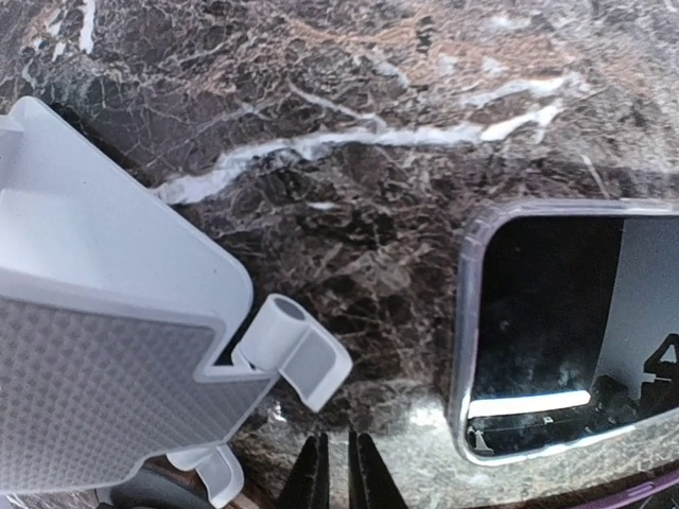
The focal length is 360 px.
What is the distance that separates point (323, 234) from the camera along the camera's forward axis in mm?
92

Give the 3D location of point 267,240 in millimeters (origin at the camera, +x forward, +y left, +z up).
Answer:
(93, 16, 4)

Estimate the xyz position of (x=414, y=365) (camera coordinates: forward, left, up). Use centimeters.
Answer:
(9.6, -2.3, -3.0)

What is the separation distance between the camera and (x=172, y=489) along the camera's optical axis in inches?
3.94

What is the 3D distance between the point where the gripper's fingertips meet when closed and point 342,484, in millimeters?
26

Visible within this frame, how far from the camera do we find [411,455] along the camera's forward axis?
0.102 meters

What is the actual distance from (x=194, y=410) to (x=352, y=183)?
67mm

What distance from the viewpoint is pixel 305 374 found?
84 millimetres

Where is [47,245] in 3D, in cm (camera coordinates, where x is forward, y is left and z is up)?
(9.9, 9.7, 0.4)

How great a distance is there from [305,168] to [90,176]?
0.067 metres

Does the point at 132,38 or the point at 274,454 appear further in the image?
the point at 274,454

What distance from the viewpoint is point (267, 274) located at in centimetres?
9.5

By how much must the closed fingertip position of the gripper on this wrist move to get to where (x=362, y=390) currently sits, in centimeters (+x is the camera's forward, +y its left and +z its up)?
(0.6, -0.6, 1.6)

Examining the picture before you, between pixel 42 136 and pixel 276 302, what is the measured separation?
3.71 inches

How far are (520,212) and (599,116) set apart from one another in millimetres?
45

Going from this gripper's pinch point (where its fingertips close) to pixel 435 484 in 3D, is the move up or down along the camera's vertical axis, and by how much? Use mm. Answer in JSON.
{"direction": "down", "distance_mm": 23}

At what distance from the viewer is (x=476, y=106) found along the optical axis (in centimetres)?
8.3

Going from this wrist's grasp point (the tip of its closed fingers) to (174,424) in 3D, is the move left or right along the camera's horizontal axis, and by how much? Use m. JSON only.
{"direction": "left", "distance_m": 0.039}

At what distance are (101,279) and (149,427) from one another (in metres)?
0.053

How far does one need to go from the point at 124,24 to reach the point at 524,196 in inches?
5.04

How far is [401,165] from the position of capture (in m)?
0.087

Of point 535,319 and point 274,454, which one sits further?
point 274,454

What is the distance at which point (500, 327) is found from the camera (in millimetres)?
81

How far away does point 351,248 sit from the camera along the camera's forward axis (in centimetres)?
9.2
